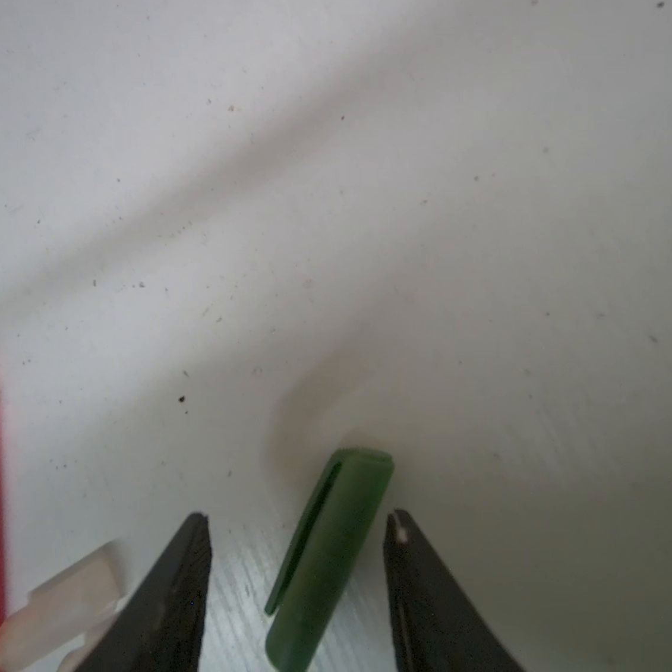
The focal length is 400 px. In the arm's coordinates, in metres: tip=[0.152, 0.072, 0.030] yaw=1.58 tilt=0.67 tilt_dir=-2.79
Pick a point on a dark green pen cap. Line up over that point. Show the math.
Dark green pen cap: at (330, 552)
Going straight down, the gripper lands at: (311, 506)
Error right in the image ≈ 0.007 m
Error up in the image ≈ -0.008 m
Image right, in the arm's axes = (cos(yaw), sin(yaw)) = (cos(1.58), sin(1.58)) = (-0.009, 1.000)
Image up, in the arm's axes = (-sin(yaw), cos(yaw)) = (-1.000, -0.009)
Move = error right · image right + error up · image up = 0.007 · (-0.009, 1.000) + (-0.008) · (-1.000, -0.009) = (0.008, 0.007) m
Target = tip + move = (0.152, 0.072) + (0.008, 0.007) = (0.160, 0.079) m
Distance to move = √(0.008² + 0.007²) = 0.011 m
Lined up before moving (within 0.02 m)? 0.011 < 0.02, so yes
